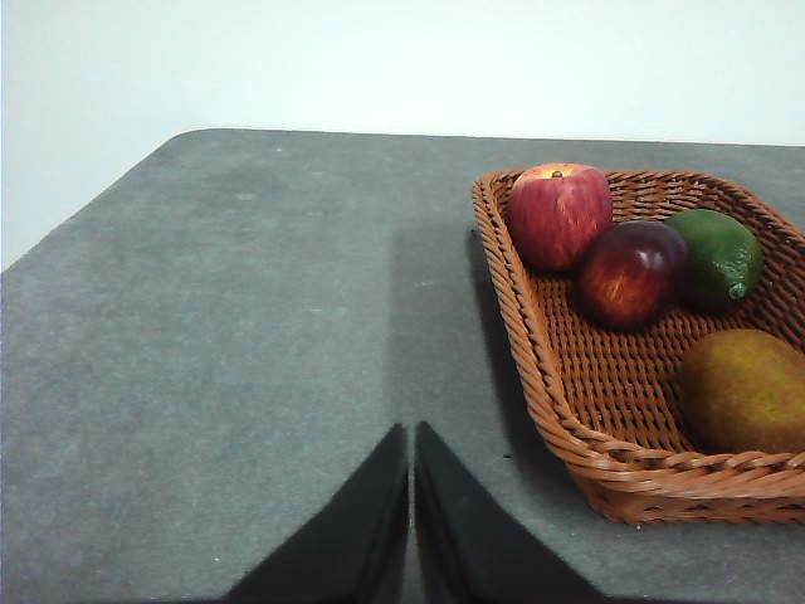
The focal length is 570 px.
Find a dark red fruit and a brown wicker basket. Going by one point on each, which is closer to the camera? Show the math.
Dark red fruit: pixel (632, 272), depth ≈ 31.4 cm
Brown wicker basket: pixel (541, 379), depth ≈ 22.4 cm
Compare the depths: 22.4 < 31.4
Closer to the camera: brown wicker basket
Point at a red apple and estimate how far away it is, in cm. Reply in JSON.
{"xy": [560, 214], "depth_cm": 35.8}
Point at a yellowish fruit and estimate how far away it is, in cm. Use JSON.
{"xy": [745, 391], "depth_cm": 23.9}
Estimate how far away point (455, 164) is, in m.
0.614
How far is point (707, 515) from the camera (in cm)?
23.3
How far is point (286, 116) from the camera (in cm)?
68.4
